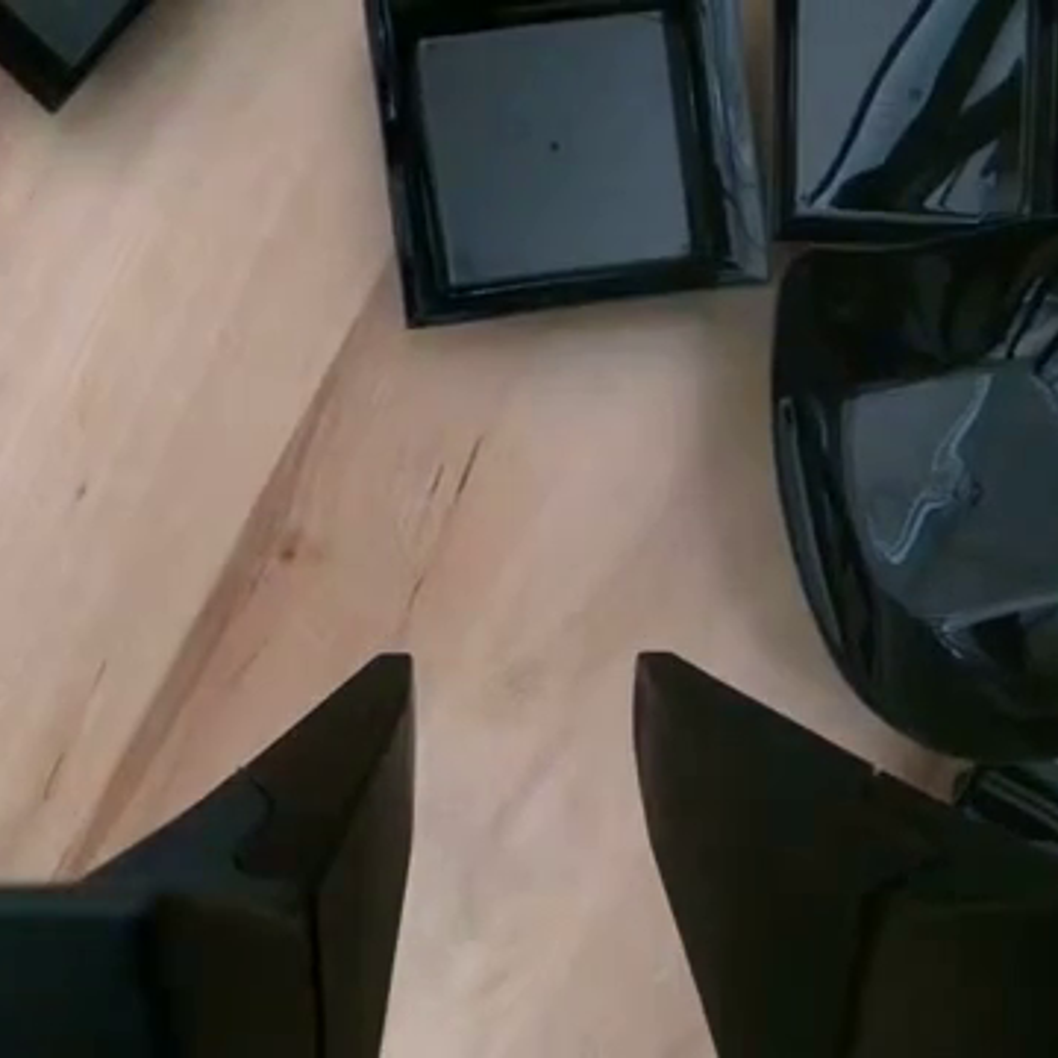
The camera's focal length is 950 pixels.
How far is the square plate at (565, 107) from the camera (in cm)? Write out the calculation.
Physical span ≈ 6.4 cm
Opposite edges: (390, 164), (751, 117)
Span in the image = √((751 - 390)² + (164 - 117)²) = 364 px
Distance from the camera = focal length · physical span / span in the image = 950 · 6.4 / 364 = 16.7 cm
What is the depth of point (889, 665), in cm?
15.6
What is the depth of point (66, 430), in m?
0.175
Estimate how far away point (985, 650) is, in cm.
15.7
